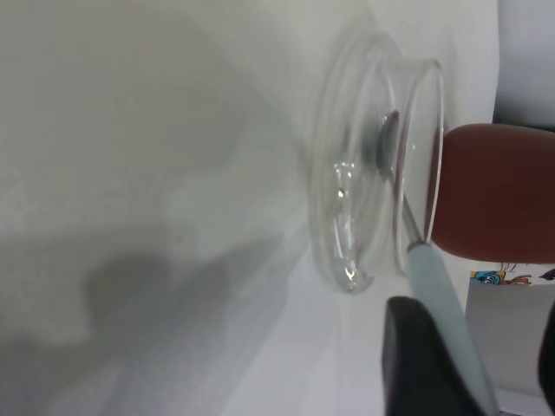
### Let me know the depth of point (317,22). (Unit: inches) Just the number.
6.3

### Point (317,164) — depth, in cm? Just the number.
17.6

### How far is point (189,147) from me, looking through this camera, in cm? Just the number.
11.0

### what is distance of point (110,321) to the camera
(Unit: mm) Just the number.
98

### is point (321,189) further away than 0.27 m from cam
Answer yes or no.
No

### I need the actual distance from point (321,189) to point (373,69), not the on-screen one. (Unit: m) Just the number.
0.065

